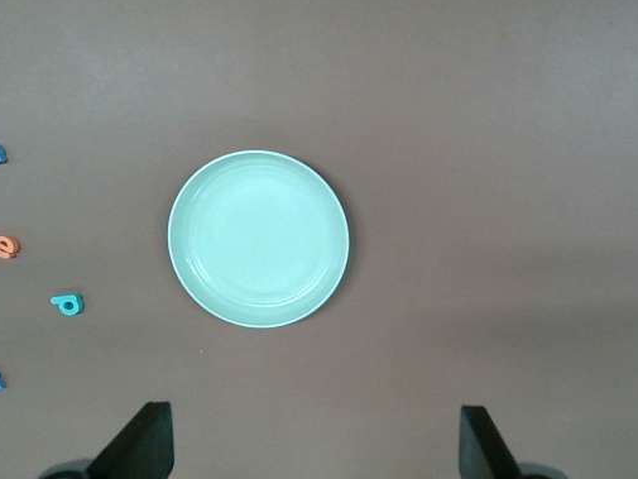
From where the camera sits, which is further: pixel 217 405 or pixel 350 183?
pixel 217 405

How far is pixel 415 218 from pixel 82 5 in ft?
1.392

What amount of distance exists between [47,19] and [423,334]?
1.781ft

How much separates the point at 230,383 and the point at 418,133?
37.3 cm

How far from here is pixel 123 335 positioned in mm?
606

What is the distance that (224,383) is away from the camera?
23.92 inches

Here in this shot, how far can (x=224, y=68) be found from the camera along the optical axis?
0.534 meters

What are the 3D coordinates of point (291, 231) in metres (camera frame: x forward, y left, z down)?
(0.557, 0.031, -0.009)

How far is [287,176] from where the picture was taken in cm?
54.0

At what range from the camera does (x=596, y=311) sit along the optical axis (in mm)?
551

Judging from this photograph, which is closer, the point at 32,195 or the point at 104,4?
the point at 104,4

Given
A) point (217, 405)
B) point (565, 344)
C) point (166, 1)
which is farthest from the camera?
point (217, 405)

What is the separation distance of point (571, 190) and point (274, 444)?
46.9 cm

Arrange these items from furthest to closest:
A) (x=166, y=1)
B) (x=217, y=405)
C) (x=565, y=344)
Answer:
(x=217, y=405) → (x=565, y=344) → (x=166, y=1)

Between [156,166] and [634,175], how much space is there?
21.08 inches

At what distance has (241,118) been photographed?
1.780 feet

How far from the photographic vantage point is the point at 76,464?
0.647m

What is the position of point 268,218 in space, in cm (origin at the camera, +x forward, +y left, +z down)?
(55.6, 5.6, -2.4)

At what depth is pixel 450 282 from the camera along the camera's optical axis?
1.833ft

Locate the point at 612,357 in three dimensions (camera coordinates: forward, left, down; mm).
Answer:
(559, -351, 141)

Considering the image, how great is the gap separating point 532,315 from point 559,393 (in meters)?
0.108

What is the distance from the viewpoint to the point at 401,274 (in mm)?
562

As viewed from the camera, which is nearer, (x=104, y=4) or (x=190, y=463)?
(x=104, y=4)
